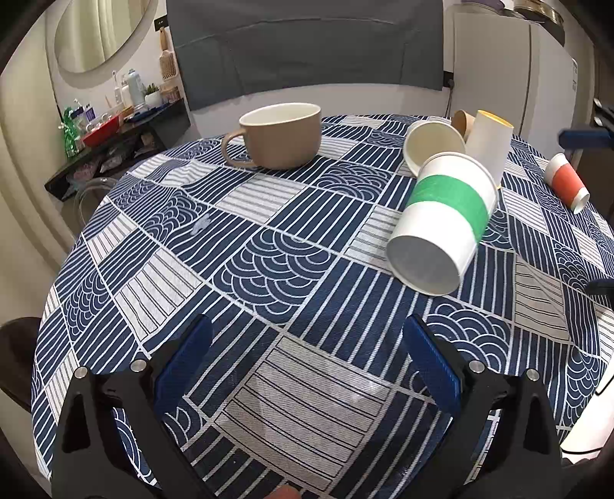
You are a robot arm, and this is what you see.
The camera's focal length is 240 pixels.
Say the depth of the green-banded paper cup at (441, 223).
0.117 m.
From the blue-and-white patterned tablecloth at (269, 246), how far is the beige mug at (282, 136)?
0.126 m.
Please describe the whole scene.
Several cups and a mug sit on a table with a dark blue and white pattern, and some of the cups are lying on their sides. Two dark gripper fingers reach in from the bottom of the view. Behind the table are a dark panel, a round mirror and a small shelf holding bottles and other items.
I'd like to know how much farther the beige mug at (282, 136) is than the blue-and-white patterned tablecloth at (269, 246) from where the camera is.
0.040 m.
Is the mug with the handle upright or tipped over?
It is upright.
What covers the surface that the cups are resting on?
It is covered with a navy and white patterned cloth.
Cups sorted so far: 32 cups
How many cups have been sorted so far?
So far, 32 cups have been sorted.
